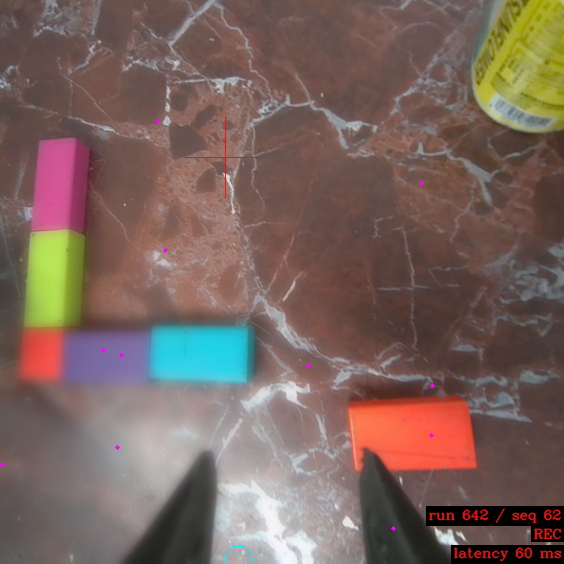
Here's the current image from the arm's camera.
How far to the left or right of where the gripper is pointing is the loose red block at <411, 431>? Right 6.3 centimetres
